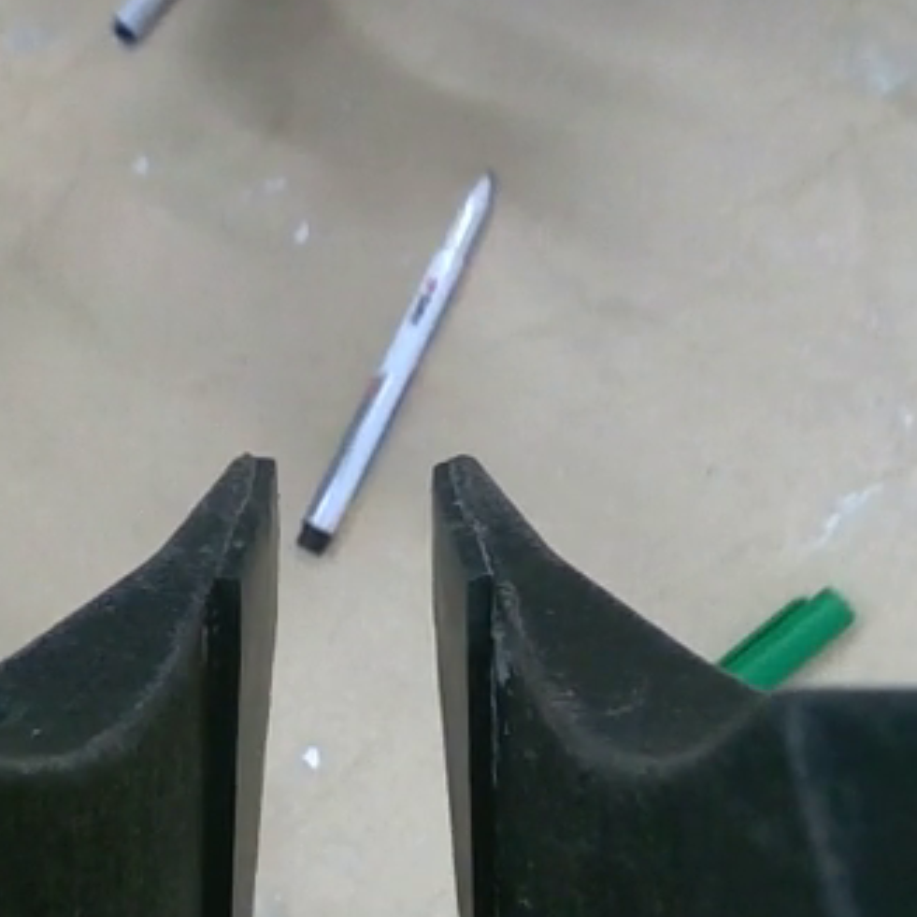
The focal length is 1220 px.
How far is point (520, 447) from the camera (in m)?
0.355
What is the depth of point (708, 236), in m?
0.357
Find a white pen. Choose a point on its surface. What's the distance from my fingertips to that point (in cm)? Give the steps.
Where the fingertips would meet: pixel (354, 482), depth ≈ 15.0 cm
White pen: pixel (447, 265), depth ≈ 37.6 cm
Forward = object depth − fingertip depth = 37.6 − 15.0 = 22.6 cm
Right of the fingertips ≈ 2.6 cm
Down from the fingertips ≈ -4.3 cm
Total distance = √(forward² + right² + down²) = √(22.6² + 2.6² + (-4.3)²) = 23.2 cm
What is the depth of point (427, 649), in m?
0.346
